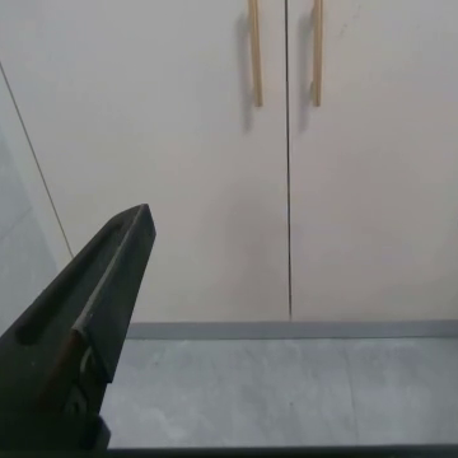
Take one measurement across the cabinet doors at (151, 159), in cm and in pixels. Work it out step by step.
True span ≈ 38.6 cm
Endpoints: (39, 161), (287, 158)
Span in pixels = √((287 - 39)² + (161 - 158)²) = 248 px
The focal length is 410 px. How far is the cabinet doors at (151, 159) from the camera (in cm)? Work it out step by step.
Depth = focal length · true span / span in pixels = 410 · 38.6 / 248 = 63.8 cm
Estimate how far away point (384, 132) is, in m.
0.616
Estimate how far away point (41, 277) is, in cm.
70.6
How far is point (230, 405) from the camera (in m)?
0.851
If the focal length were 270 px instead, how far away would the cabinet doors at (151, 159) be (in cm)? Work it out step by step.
Depth = focal length · true span / span in pixels = 270 · 38.6 / 248 = 42.0 cm
